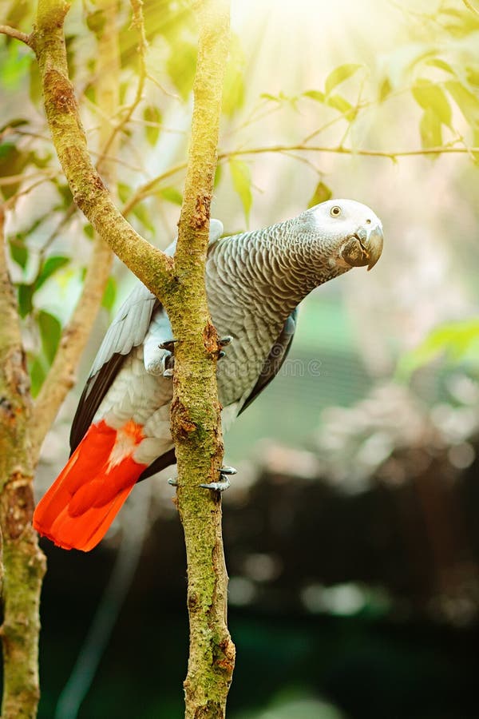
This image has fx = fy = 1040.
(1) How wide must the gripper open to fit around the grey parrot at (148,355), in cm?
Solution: 11.0
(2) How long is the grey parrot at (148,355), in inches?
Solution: 12.2
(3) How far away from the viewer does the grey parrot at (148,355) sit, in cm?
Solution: 67.3
